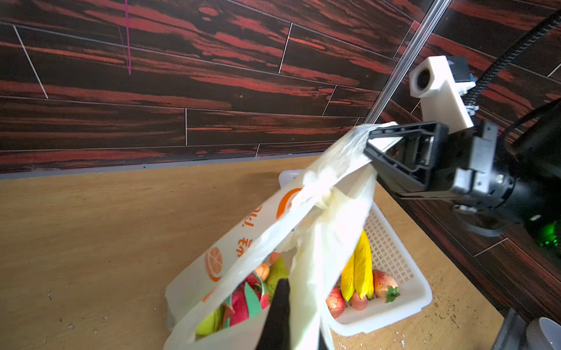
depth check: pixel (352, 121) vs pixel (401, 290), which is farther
Between pixel (352, 121) and pixel (401, 290), the greater distance from the camera belongs to pixel (352, 121).
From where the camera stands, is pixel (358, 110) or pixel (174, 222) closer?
Of pixel (358, 110) and pixel (174, 222), the one in front from the camera's view is pixel (174, 222).
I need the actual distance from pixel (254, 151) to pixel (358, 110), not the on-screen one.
The distance separating pixel (254, 151) and pixel (358, 110) is roughly 0.46 m.
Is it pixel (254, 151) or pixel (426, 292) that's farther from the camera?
Of pixel (254, 151) and pixel (426, 292), the one farther from the camera is pixel (254, 151).
